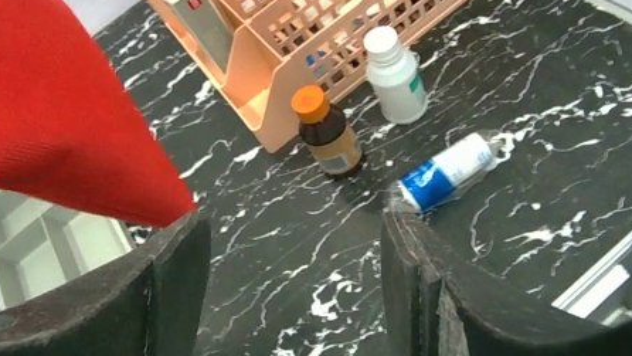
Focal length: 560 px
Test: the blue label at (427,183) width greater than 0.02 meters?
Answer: yep
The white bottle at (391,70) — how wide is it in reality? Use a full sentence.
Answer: To fit around the white bottle at (391,70), the fingers should spread 0.043 meters.
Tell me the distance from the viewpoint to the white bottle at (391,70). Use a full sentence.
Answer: Relative to the camera, the white bottle at (391,70) sits at a depth of 0.485 meters.
